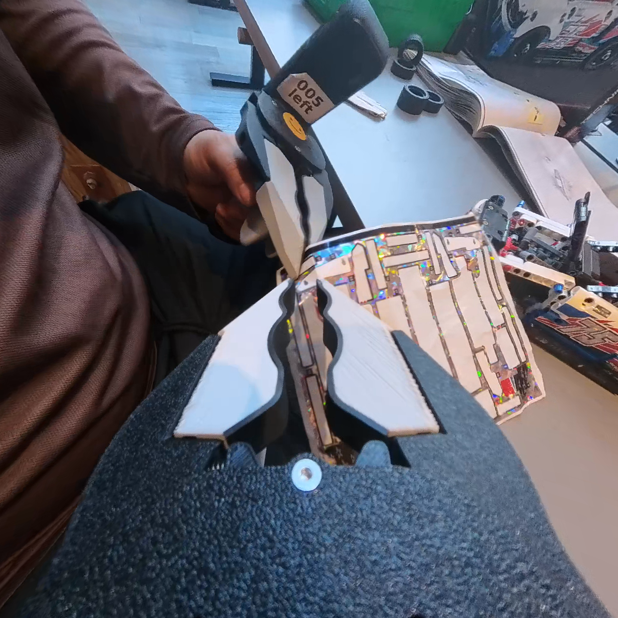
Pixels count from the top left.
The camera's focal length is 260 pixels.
[request] Please report the distance between the lens and the spot at column 8, row 28. Reply in plain English.
[reply] The camera depth at the spot at column 8, row 28 is 202 mm.
[request] Looking at this photo, what's the depth of the spot at column 496, row 178? Reply in plain English.
[reply] Judging by eye, the spot at column 496, row 178 is 369 mm from the camera.
[request] I want the one farther from the camera, the spot at column 472, row 147 or the spot at column 544, row 228. Reply in plain English.
[reply] Looking at the spot at column 472, row 147 and the spot at column 544, row 228, the one further back is the spot at column 472, row 147.
[request] Tell me the depth offset from the spot at column 166, row 613 to the spot at column 323, row 248. Reply in plain English.
[reply] How much farther the spot at column 323, row 248 is than the spot at column 166, row 613 from the camera: 131 mm.
[request] If you measured straight from the spot at column 496, row 178 to the spot at column 472, row 147 with a ruler, what would you get? Reply in plain English.
[reply] The Euclidean distance from the spot at column 496, row 178 to the spot at column 472, row 147 measures 70 mm.
[request] what depth is the spot at column 227, row 445 at
Reply in plain English.
[reply] The camera depth at the spot at column 227, row 445 is 62 mm.
[request] Not the pixel distance, the real one: how far is the spot at column 227, row 445 from the spot at column 323, row 248? Reply in plain English.
[reply] A string stretched from the spot at column 227, row 445 to the spot at column 323, row 248 would measure 130 mm.
